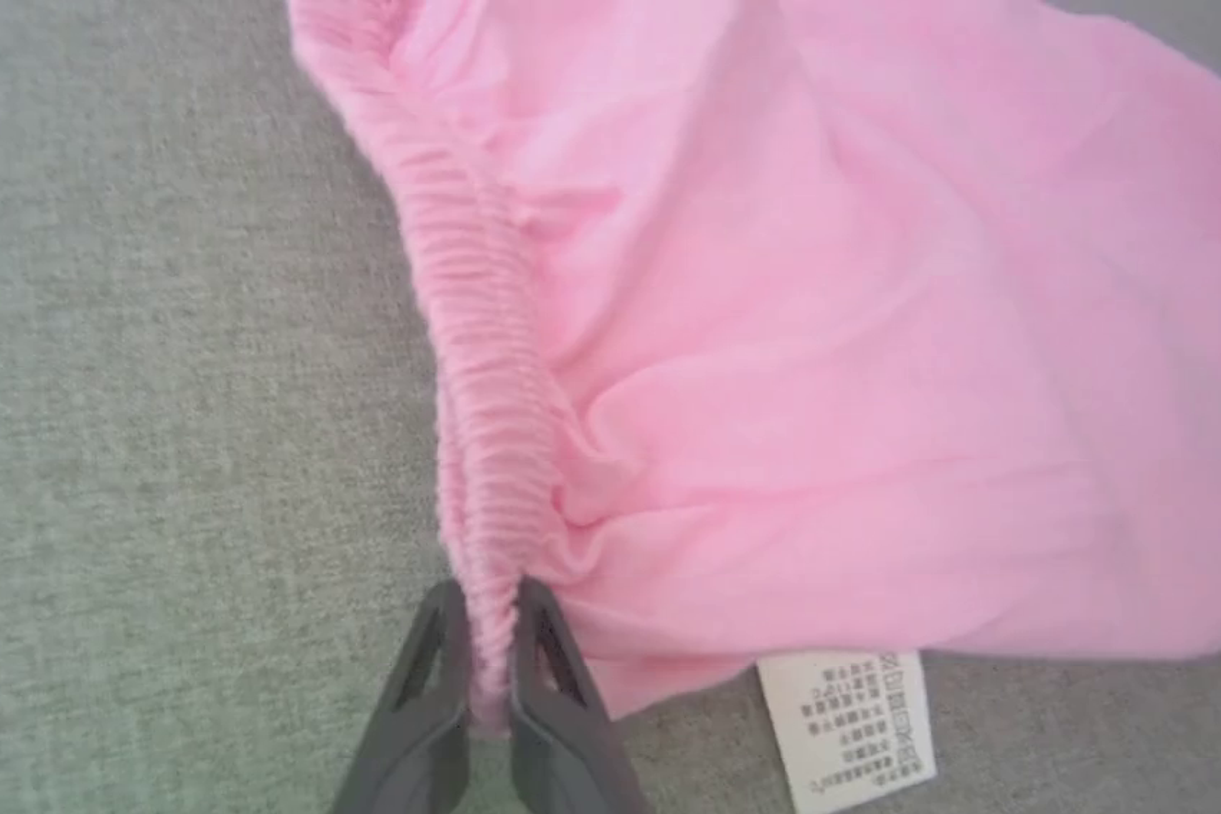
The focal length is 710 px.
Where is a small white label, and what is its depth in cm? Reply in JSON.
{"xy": [848, 732], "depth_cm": 11.4}
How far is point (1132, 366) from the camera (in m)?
0.146
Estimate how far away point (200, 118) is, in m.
0.135
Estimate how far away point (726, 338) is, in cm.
12.1
